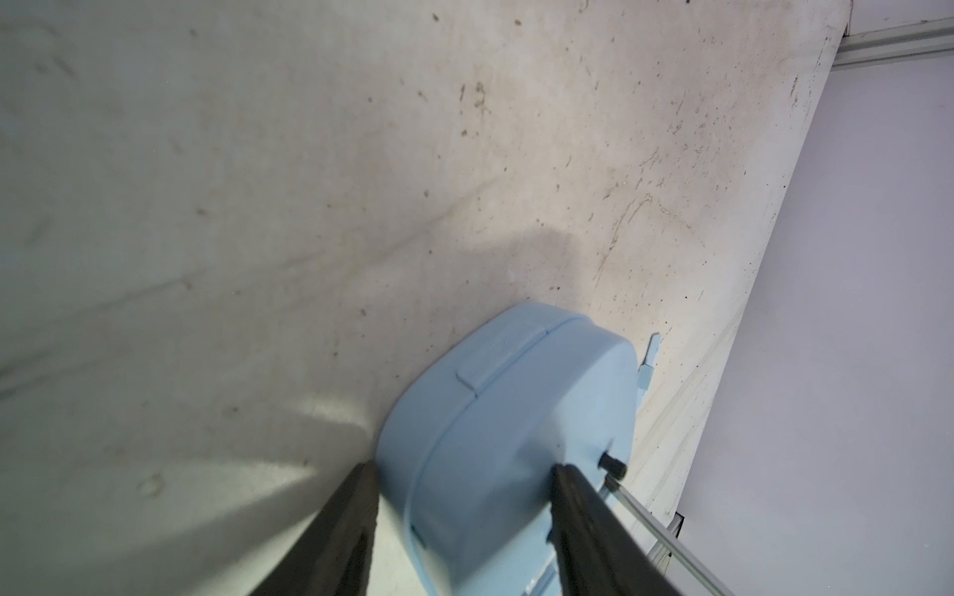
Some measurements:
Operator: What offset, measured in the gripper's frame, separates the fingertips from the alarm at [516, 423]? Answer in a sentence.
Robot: The TCP reaches the alarm at [516, 423] after a tool-frame translation of 1.1 cm right, 2.5 cm up and 0.3 cm back.
